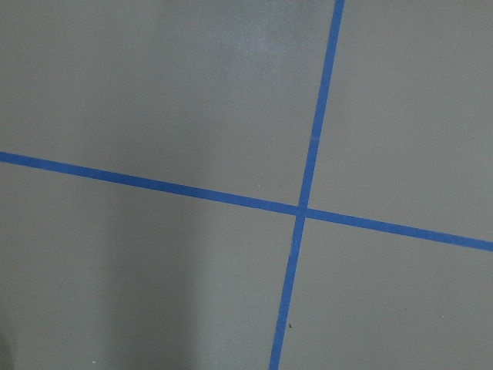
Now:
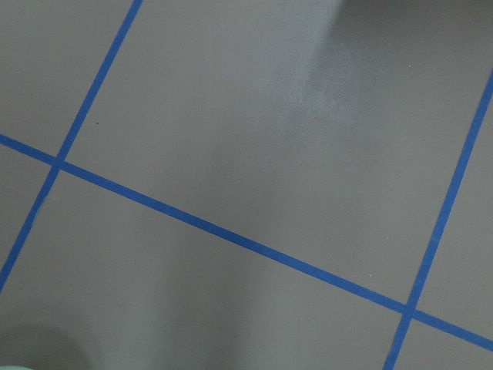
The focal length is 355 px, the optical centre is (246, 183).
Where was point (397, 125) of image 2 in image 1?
[259, 32]
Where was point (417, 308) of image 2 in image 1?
[308, 207]
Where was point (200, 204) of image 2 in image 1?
[77, 152]
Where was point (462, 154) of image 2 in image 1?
[328, 50]
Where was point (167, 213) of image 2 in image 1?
[44, 168]
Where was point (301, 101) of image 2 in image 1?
[158, 26]
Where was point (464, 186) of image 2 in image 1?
[334, 82]
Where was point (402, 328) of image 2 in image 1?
[298, 229]
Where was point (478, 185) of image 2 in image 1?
[348, 77]
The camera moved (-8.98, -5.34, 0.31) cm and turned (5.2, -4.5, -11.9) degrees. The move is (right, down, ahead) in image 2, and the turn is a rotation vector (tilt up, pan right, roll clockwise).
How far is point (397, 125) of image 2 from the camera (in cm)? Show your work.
Same point in image 1: (259, 32)
Lens distortion: small
Corrected for the turn = (259, 32) rotated by (-5.2, 4.5, 11.9) degrees = (313, 76)
Shift in x = 313 − 397 = -84 px
Pixels from centre = 313 − 246 = 67 px
Depth = (focal length × move right − pixels from centre × move ahead) / shift = (355 × (-8.98) − 67 × 0.31) / (-84) = (-3187.9 − 20.77) / (-84) = -3208.67 / (-84) = 38.2 cm
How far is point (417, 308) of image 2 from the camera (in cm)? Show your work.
Same point in image 1: (308, 207)
Lens distortion: small
Corrected for the turn = (308, 207) rotated by (-5.2, 4.5, 11.9) degrees = (328, 256)
Shift in x = 328 − 417 = -89 px
Pixels from centre = 328 − 246 = 82 px
Depth = (focal length × move right − pixels from centre × move ahead) / shift = (355 × (-8.98) − 82 × 0.31) / (-89) = (-3187.9 − 25.42) / (-89) = -3213.32 / (-89) = 36.1 cm
